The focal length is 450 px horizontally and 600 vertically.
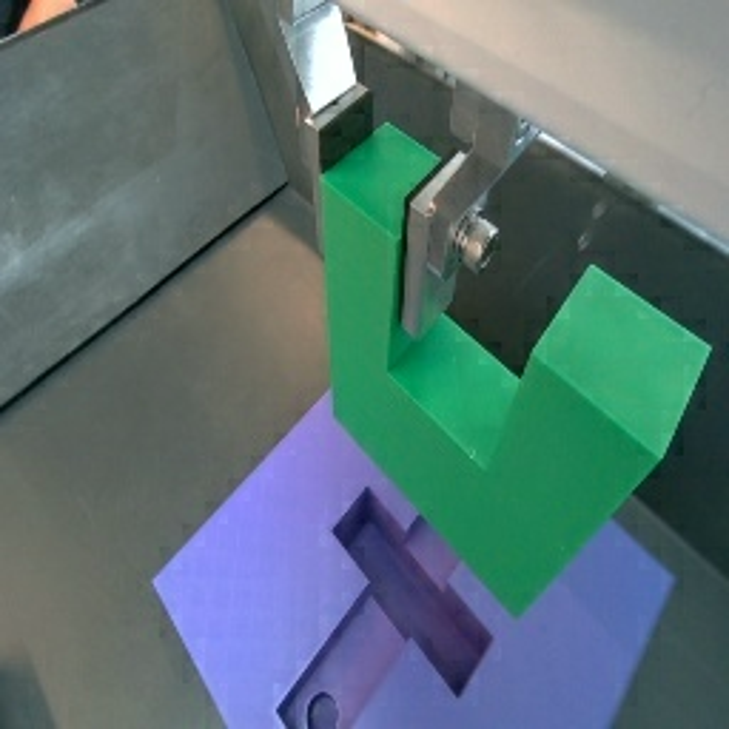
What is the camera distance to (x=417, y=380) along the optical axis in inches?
6.14

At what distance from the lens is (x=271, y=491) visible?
0.998 feet

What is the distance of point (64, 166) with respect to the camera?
1.398 ft

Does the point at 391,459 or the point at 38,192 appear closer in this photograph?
the point at 391,459

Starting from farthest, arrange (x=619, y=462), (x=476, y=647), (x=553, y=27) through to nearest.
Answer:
(x=476, y=647) → (x=619, y=462) → (x=553, y=27)

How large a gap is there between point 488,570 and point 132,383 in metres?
0.360

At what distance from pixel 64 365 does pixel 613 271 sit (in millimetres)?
480

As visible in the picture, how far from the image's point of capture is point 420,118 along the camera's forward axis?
15.29 inches

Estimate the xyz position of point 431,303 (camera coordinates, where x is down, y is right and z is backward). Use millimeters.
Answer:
(-14, 23, -136)

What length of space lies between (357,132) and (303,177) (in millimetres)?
396

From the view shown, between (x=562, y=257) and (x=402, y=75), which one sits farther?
(x=402, y=75)

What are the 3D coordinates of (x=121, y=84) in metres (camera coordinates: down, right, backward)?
(-0.215, -0.241, -0.451)

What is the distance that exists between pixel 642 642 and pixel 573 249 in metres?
0.197

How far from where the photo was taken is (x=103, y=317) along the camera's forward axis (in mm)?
438

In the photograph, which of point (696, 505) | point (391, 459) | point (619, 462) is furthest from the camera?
point (696, 505)

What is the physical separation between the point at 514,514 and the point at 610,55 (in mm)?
107

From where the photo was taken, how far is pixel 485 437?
0.144 metres

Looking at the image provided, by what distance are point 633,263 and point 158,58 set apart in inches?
18.65

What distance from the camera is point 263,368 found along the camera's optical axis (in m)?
0.417

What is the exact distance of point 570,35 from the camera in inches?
2.41

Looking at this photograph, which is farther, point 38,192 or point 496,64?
point 38,192

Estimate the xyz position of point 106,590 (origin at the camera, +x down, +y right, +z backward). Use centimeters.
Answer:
(12.8, -18.7, -33.0)

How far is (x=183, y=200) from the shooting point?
47.6 cm
